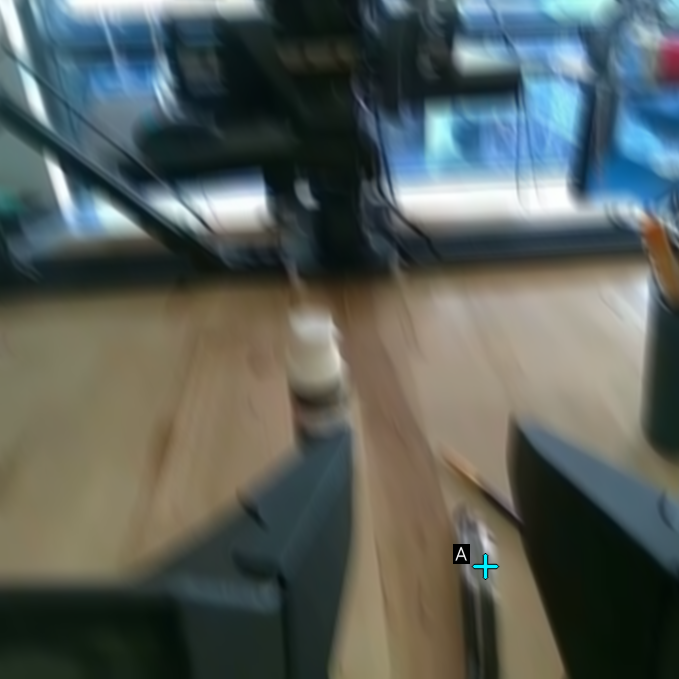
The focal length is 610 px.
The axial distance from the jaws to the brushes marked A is 16 centimetres.
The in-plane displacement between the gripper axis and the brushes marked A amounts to 4 centimetres right and 17 centimetres down.
